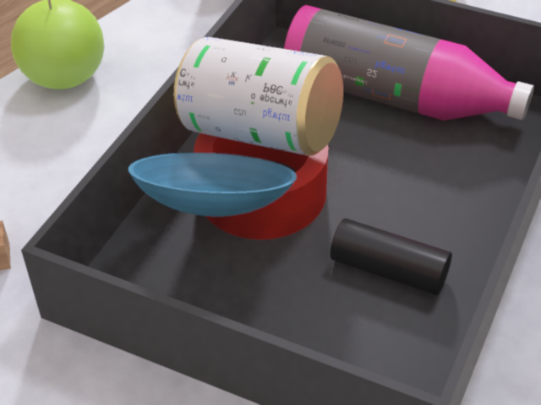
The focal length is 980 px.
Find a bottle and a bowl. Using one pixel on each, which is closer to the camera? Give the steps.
Bottle: pixel (407, 67), depth: about 82.4 cm
Bowl: pixel (211, 179), depth: about 74.1 cm
Compare the depths: 74.1 < 82.4
Closer to the camera: bowl
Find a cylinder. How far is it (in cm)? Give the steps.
Location: (390, 256)
Edge pixels: (334, 237), (446, 274)
Apparent span = sqrt((446 - 334)^2 + (274 - 237)^2) = 118 px
Physical span: about 8.6 cm
Distance from the camera = focal length * physical span / apparent span = 980 * 8.6 / 118 = 71.4 cm
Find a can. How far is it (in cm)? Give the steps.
Location: (259, 94)
Edge pixels: (175, 82), (340, 109)
Apparent span = sqrt((340 - 175)^2 + (109 - 82)^2) = 167 px
Physical span: about 12.6 cm
Distance from the camera = focal length * physical span / apparent span = 980 * 12.6 / 167 = 73.9 cm
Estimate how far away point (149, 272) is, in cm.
74.3
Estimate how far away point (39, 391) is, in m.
0.674
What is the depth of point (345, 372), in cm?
59.3
